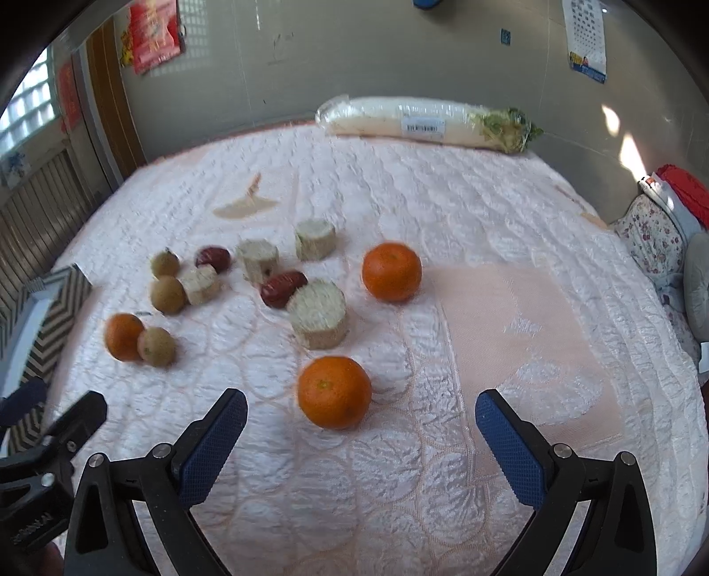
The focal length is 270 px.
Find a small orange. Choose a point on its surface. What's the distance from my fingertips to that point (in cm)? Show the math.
Where the fingertips would meet: at (358, 390), depth ≈ 12.9 cm
Small orange: at (333, 384), depth ≈ 10.4 cm
Ahead = object depth - fingertip depth = 10.4 - 12.9 = -2.5 cm
Right of the fingertips ≈ -1.0 cm
Down from the fingertips ≈ -0.9 cm
Total distance = √(ahead² + right² + down²) = √((-2.5)² + (-1.0)² + (-0.9)²) = 2.8 cm
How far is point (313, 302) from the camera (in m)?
0.14
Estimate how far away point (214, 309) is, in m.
0.16
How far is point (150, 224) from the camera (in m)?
0.25
